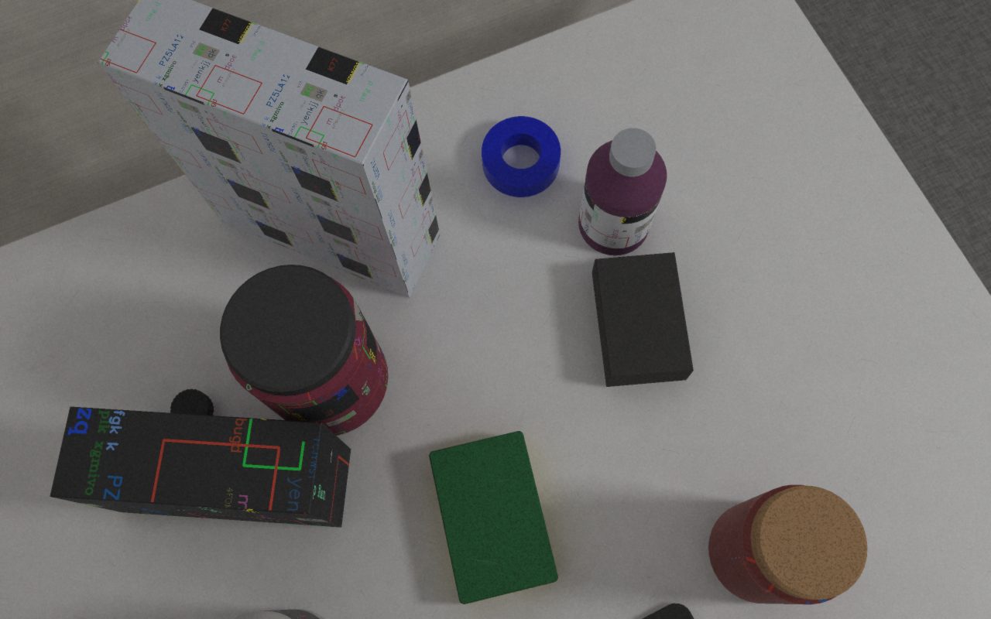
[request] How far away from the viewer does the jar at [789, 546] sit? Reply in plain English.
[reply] The jar at [789, 546] lies at roughly 19.7 inches from the camera.
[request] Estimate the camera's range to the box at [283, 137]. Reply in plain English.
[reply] Relative to the camera, the box at [283, 137] sits at a depth of 19.1 inches.
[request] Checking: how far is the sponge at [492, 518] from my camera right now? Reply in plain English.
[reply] As far as I can tell, the sponge at [492, 518] is 23.7 inches from the camera.
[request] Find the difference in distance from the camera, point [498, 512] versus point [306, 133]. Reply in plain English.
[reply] The distance from the camera to point [498, 512] exceeds that to point [306, 133] by 4.9 inches.
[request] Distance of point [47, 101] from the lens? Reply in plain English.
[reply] Point [47, 101] lies at roughly 30.2 inches from the camera.
